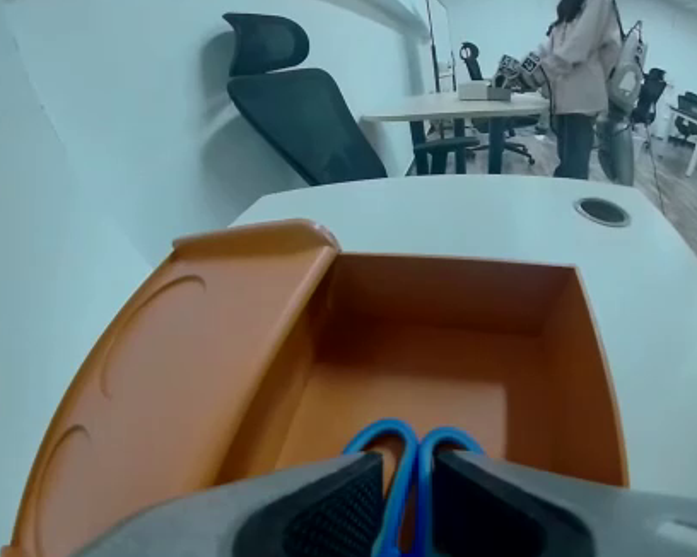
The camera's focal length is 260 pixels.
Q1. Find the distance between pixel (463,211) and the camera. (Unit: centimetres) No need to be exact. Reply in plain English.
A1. The camera sees pixel (463,211) at a depth of 25 centimeters.

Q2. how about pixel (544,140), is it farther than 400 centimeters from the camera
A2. no

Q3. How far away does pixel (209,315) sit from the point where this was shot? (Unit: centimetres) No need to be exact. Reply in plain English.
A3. The scene depth at pixel (209,315) is 12 centimeters.

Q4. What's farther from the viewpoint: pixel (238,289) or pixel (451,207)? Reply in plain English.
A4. Of pixel (238,289) and pixel (451,207), the more distant from the viewpoint is pixel (451,207).

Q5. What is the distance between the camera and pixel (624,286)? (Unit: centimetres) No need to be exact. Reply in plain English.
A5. The camera sees pixel (624,286) at a depth of 12 centimeters.

